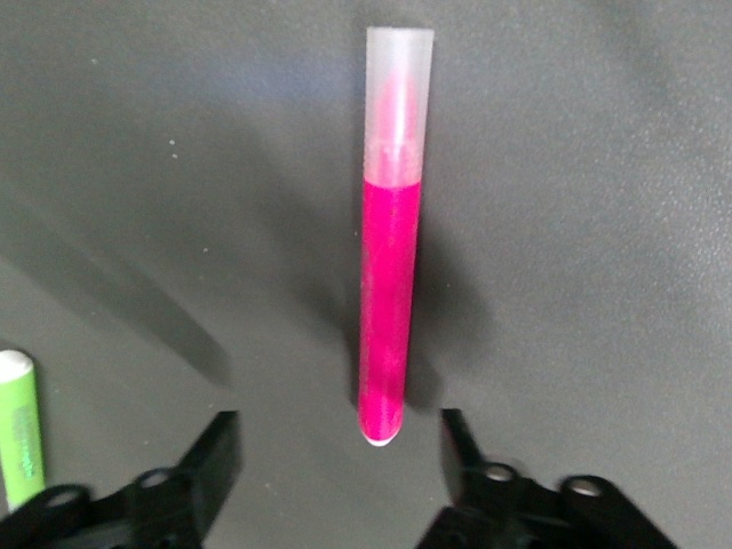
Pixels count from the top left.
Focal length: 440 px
Prompt: Which way, and how far, should the hand shift sideways to be centered on the pink marker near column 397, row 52? Answer in a sentence.
Response: The left-right offset of the pink marker with respect to the end effector is 1.7 cm to the right.

